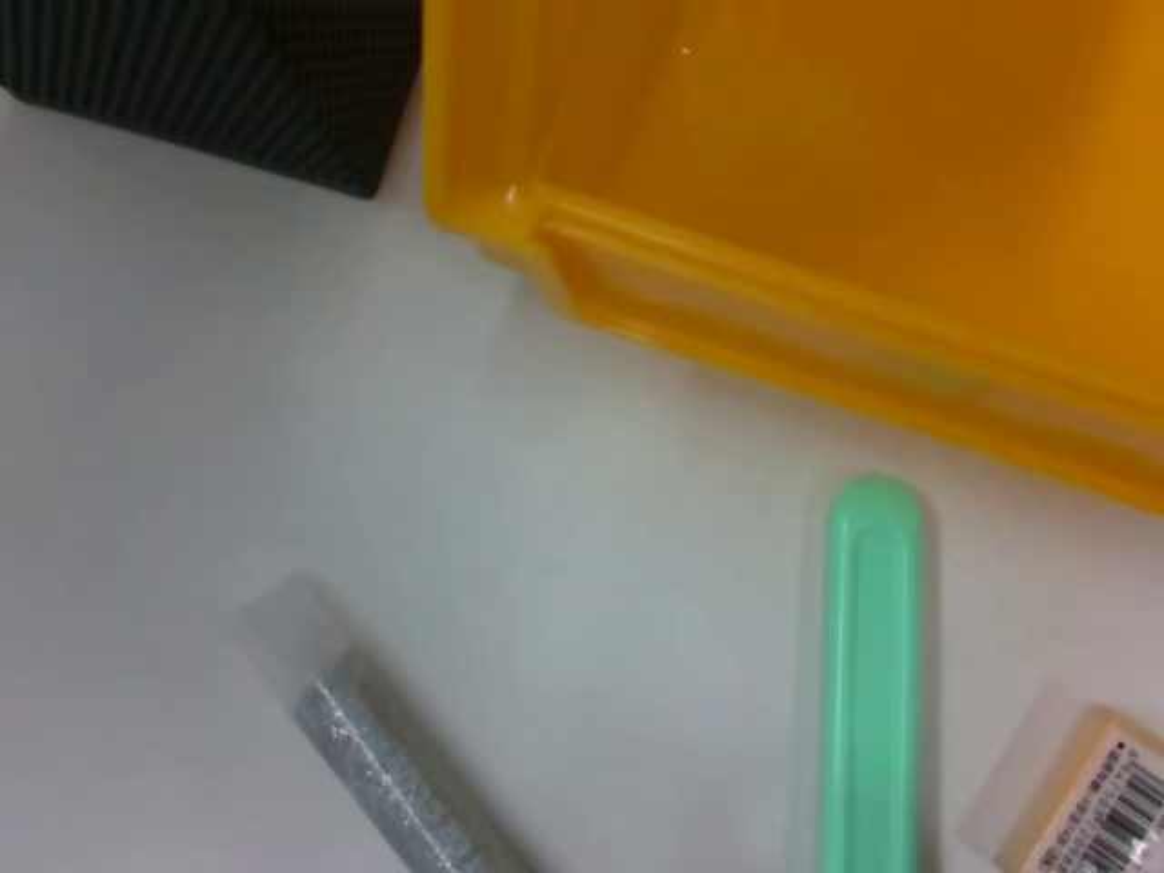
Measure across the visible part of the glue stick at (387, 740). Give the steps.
Real size ≈ 1.7 cm
Endpoints: (338, 778), (421, 716)
Size in the image = √((421 − 338)² + (778 − 716)²) = 104 px
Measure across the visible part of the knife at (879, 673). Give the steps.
Real size ≈ 1.6 cm
Endpoints: (826, 673), (921, 674)
Size in the image = √((921 − 826)² + (674 − 673)²) = 95 px
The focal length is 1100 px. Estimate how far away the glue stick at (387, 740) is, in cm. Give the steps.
Depth = focal length × real size ÷ size in the image = 1100 × 1.7 ÷ 104 = 18.0 cm
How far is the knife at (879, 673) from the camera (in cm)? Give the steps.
Depth = focal length × real size ÷ size in the image = 1100 × 1.6 ÷ 95 = 18.5 cm
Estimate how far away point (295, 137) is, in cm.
18.0
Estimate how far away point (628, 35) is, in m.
0.187
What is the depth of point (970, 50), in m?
0.203
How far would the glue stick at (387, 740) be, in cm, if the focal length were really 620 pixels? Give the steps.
Depth = focal length × real size ÷ size in the image = 620 × 1.7 ÷ 104 = 10.1 cm
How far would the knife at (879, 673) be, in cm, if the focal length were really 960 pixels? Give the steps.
Depth = focal length × real size ÷ size in the image = 960 × 1.6 ÷ 95 = 16.2 cm
